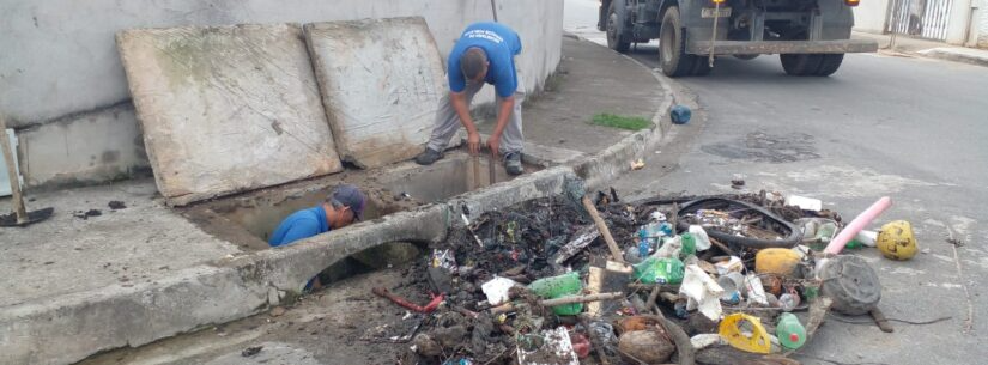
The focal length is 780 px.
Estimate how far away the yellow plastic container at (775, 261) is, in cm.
427.7
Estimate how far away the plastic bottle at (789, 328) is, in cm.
357.4
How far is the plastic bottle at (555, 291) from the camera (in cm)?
394.7
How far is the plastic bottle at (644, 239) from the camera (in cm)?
458.4
